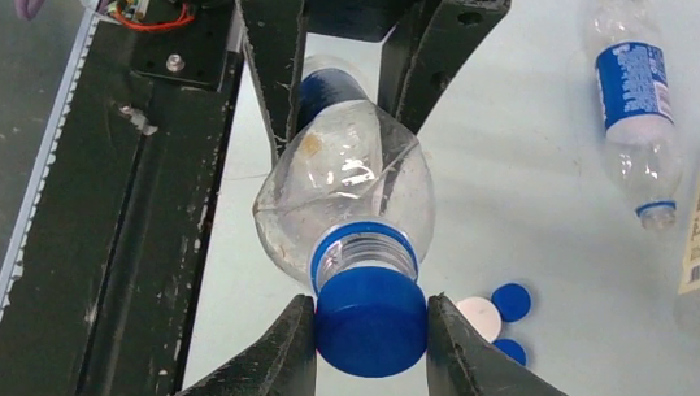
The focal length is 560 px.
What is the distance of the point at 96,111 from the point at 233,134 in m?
0.105

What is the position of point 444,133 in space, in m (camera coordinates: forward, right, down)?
(0.497, 0.084, -0.057)

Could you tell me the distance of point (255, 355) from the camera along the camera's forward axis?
0.101 metres

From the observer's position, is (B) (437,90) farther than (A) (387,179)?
Yes

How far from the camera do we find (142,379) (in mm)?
380

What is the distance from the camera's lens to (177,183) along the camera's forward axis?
0.439 m

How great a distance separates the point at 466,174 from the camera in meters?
0.483

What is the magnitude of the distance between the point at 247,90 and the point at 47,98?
0.153 meters

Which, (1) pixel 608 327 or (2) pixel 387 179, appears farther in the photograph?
(1) pixel 608 327

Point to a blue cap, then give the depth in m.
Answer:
(370,321), 0.132 m

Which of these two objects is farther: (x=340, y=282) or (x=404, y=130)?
(x=404, y=130)

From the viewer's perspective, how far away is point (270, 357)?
0.099 metres

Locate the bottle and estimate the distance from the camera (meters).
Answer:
[339, 179], 0.184 meters

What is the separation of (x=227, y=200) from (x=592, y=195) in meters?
0.318

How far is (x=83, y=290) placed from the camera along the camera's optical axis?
1.297 ft

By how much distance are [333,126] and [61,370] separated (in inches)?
11.47

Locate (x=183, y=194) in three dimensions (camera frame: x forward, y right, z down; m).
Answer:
(0.437, -0.127, -0.002)

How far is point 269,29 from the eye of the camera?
180 mm

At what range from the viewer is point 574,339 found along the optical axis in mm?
438
